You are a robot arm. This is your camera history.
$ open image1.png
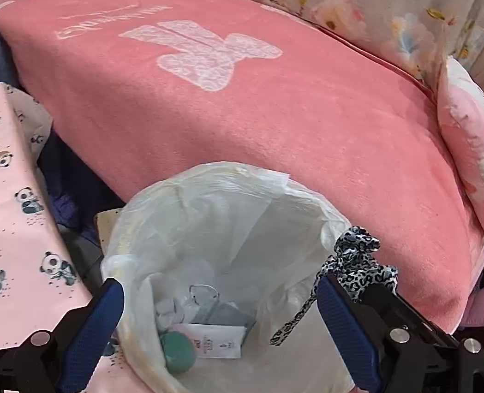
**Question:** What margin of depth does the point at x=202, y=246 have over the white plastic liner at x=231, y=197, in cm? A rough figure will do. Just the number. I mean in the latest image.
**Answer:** 6

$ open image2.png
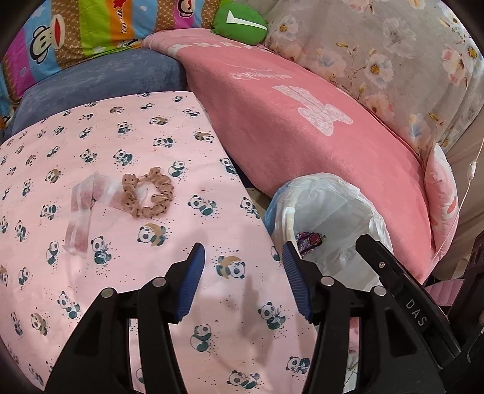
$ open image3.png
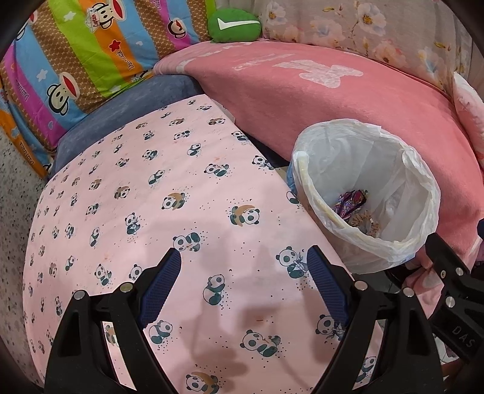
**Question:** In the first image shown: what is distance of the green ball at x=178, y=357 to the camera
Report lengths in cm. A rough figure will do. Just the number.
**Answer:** 32

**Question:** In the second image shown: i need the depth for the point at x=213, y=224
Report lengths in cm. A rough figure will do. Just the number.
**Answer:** 23

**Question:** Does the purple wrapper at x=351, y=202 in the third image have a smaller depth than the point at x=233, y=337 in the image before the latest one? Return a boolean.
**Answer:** false

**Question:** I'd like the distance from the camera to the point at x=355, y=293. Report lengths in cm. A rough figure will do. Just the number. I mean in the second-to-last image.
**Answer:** 7

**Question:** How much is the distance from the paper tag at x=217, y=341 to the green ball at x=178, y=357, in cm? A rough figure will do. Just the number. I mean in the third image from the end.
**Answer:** 6

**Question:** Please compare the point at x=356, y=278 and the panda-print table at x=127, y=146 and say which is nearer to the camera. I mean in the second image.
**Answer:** panda-print table at x=127, y=146

